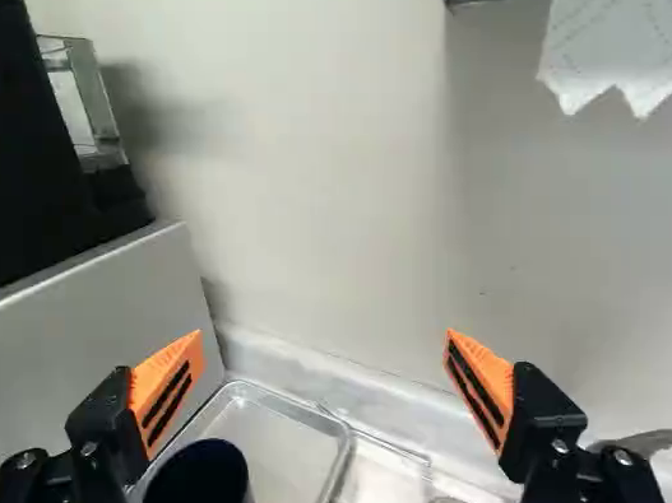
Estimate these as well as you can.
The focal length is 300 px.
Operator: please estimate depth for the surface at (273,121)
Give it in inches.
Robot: Around 14.0 inches.
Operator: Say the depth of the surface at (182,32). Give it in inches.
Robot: Around 13.9 inches.
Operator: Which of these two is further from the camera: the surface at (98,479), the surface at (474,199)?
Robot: The surface at (474,199).
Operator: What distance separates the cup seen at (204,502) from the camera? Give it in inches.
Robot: Around 11.4 inches.
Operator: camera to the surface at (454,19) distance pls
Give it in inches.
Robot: Around 10.2 inches.
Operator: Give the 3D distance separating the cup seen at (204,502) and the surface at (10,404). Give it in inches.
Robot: Around 7.9 inches.
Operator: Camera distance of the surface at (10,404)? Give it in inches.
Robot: Around 9.2 inches.
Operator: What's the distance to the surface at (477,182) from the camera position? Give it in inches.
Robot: Around 11.8 inches.
